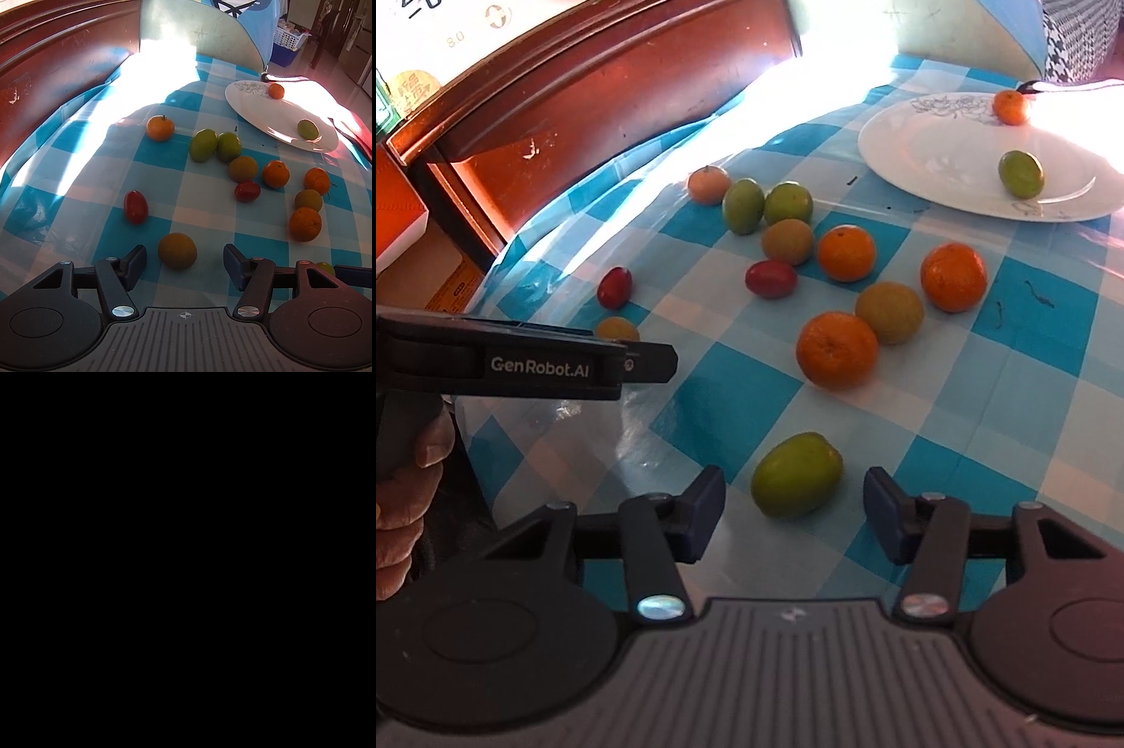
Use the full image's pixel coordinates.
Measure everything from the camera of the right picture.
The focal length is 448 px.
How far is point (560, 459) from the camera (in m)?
0.209
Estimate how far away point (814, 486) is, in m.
0.155
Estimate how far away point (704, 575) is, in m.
0.162
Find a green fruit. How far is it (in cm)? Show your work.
Location: (796, 476)
Opposite edges: (758, 506), (835, 449)
Apparent size = sqrt((835 - 758)**2 + (506 - 449)**2) = 96 px
Physical size ~ 3.5 cm
Depth = focal length * physical size / apparent size = 448 * 3.5 / 96 = 16.3 cm
